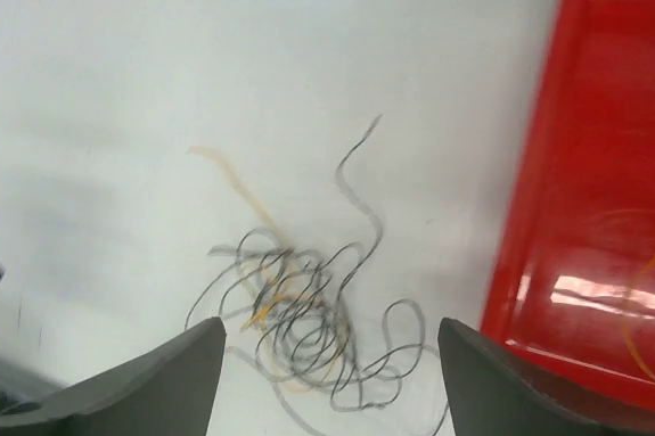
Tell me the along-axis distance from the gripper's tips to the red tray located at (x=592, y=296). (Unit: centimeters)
10.5 centimeters
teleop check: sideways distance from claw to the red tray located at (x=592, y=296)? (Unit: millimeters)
right 182 millimeters
